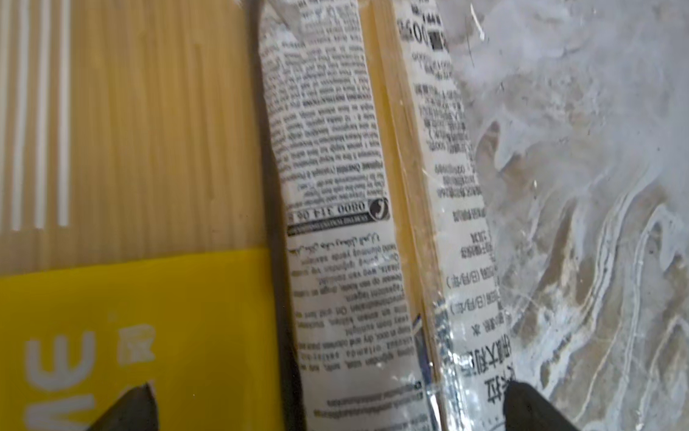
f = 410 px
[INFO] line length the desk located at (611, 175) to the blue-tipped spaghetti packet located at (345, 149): 14.5 centimeters.
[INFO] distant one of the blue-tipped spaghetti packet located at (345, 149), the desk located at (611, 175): The desk.
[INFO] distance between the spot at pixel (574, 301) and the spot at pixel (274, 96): 15.2 centimeters.
